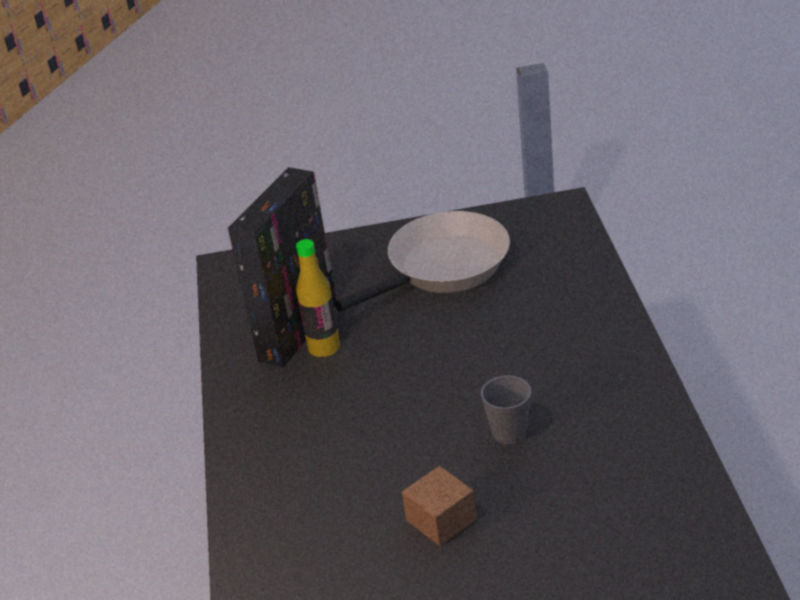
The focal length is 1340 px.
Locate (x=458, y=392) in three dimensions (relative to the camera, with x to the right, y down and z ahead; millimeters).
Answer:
(102, 162, 2341)

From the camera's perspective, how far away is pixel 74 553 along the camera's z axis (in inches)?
121.64

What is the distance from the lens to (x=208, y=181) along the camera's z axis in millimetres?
4361

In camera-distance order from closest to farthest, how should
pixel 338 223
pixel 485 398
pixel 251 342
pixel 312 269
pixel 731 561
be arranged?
pixel 731 561
pixel 485 398
pixel 312 269
pixel 251 342
pixel 338 223

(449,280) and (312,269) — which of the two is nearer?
(312,269)

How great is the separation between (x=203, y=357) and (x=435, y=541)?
2.181ft

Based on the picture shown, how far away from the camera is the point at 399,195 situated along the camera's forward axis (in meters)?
4.162

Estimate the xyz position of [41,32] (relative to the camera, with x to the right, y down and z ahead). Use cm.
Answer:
(-131.5, -98.1, 491.0)

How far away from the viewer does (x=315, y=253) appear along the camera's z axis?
247.5 cm

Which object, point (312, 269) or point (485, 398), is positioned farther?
point (312, 269)

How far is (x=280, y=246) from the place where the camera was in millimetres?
2357

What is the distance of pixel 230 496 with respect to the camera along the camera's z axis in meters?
2.198

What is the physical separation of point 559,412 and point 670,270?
1.527 metres

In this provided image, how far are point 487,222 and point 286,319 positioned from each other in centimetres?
50.1

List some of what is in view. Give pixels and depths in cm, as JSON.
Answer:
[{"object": "box", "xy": [278, 261], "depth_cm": 236.1}]

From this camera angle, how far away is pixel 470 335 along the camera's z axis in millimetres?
2464

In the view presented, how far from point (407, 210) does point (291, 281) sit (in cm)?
170.4

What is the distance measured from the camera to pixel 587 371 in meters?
2.347
